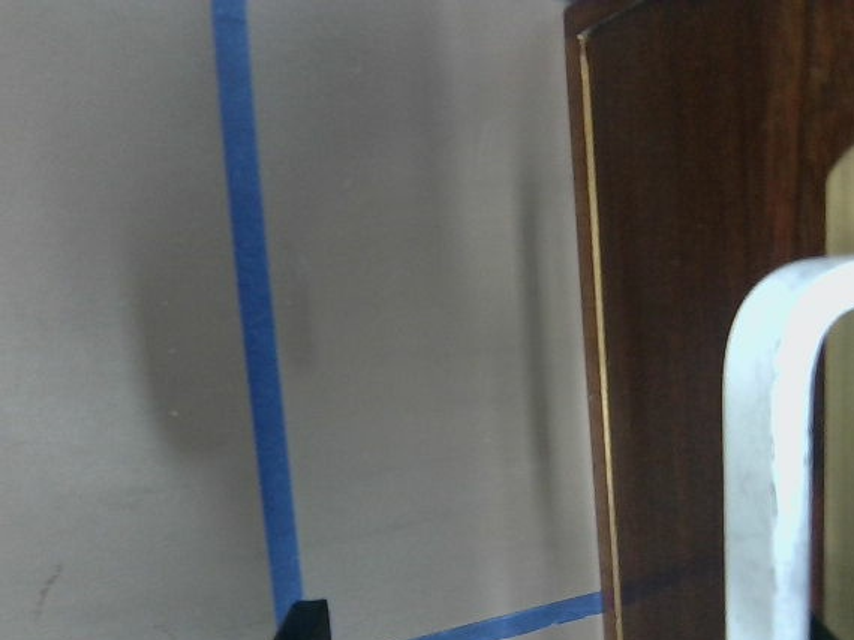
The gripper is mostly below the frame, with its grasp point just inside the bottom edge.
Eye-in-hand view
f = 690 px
Q: Which direction and how far sideways to align the fingertips with the pale metal handle near (x=772, y=493)? In mm, please.
A: right 39mm
Q: Vertically, in the tool's frame, how far is it from the tool tip's line to the pale metal handle near (x=772, y=493)? In mm, please.
A: up 38mm
